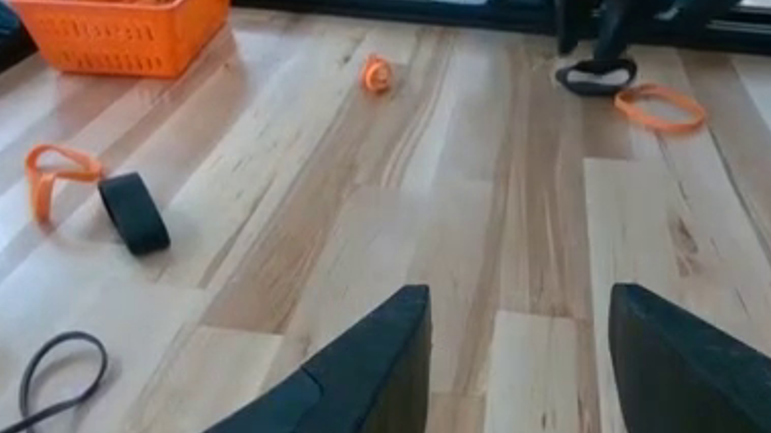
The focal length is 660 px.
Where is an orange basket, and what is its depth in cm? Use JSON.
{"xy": [123, 11], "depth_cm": 42.7}
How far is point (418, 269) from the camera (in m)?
0.32
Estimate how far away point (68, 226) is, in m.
0.33
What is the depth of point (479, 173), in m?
0.39
